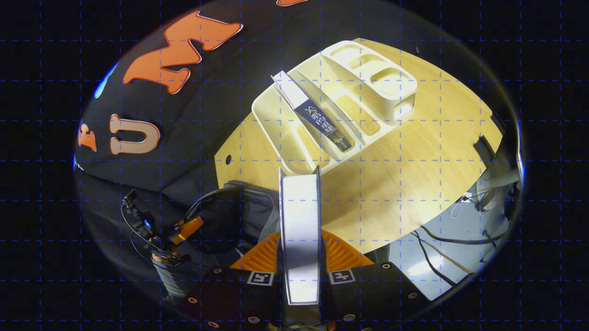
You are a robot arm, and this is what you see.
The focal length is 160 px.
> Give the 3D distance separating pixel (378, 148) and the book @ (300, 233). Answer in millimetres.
Around 308 mm.
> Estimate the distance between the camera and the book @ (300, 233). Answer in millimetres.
Around 112 mm.
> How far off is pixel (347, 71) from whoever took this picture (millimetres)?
Around 244 mm.
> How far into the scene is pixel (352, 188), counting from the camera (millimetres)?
Around 346 mm.
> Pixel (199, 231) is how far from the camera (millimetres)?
Around 344 mm.
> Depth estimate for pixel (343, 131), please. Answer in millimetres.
Around 385 mm.
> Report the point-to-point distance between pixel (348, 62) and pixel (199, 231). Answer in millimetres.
Around 633 mm.
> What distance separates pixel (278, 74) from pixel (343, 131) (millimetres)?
Around 233 mm.
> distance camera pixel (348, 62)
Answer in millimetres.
Around 247 mm.
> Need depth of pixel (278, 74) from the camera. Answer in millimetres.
Around 259 mm.
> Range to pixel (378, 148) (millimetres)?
Around 323 mm.
